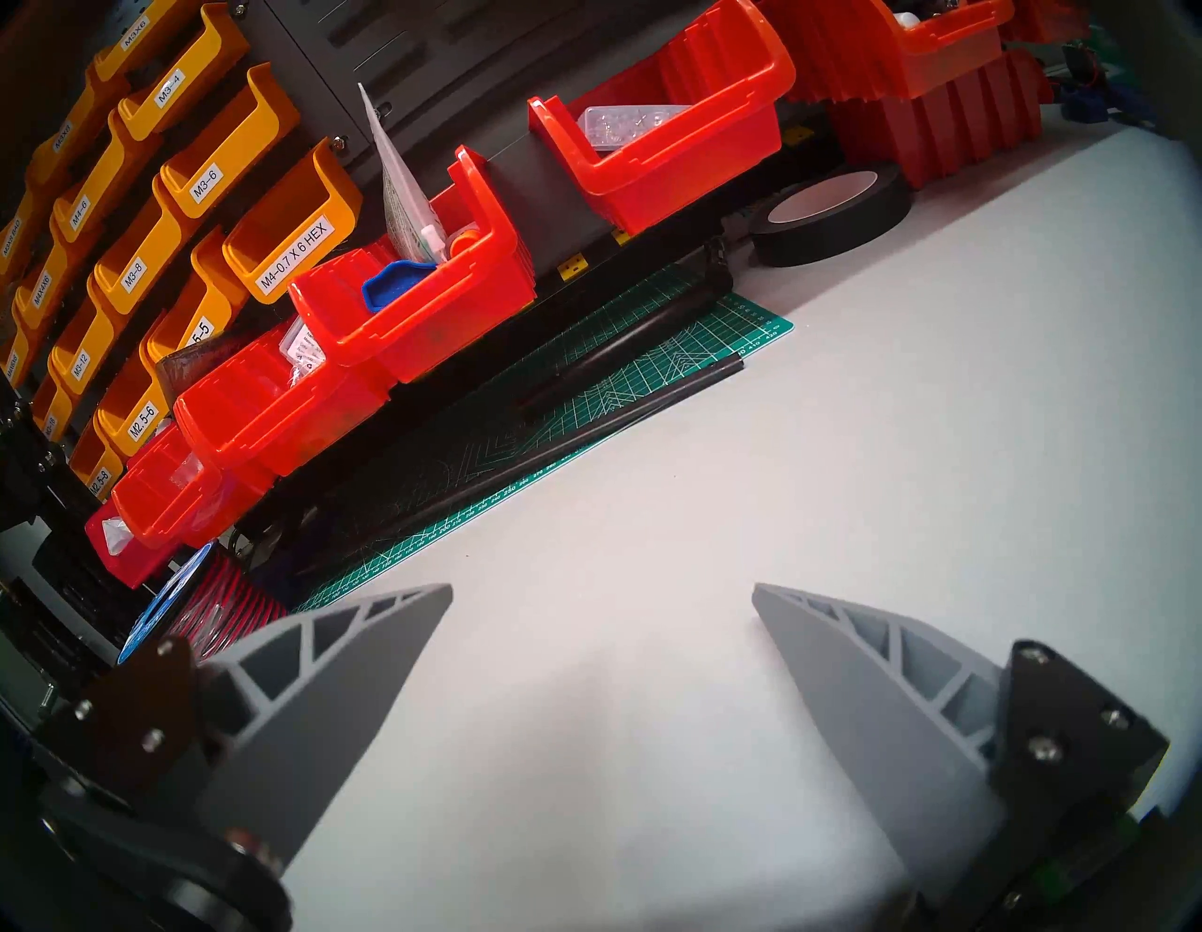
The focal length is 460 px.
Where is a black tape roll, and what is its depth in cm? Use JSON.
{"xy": [832, 216], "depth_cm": 25.7}
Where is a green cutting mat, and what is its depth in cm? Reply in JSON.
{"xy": [585, 390], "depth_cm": 31.6}
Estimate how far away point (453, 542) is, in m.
0.261
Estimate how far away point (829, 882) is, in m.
0.073
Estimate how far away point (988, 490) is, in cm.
11.5
